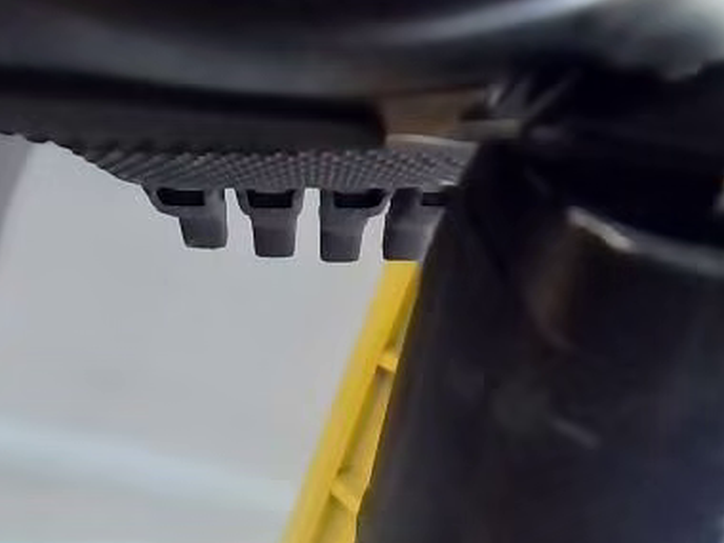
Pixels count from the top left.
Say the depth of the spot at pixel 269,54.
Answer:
5.1 centimeters
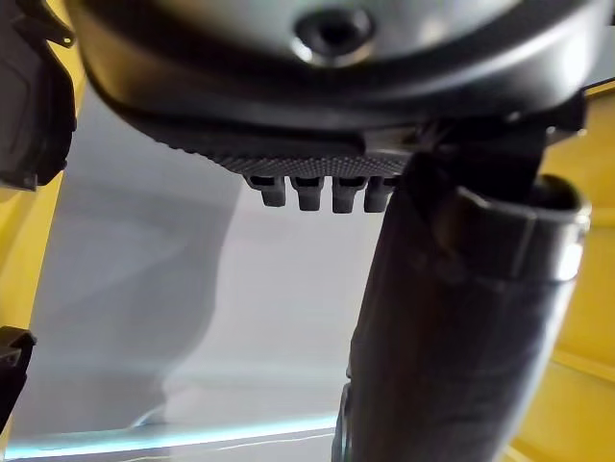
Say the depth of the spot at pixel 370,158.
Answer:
6.1 centimeters
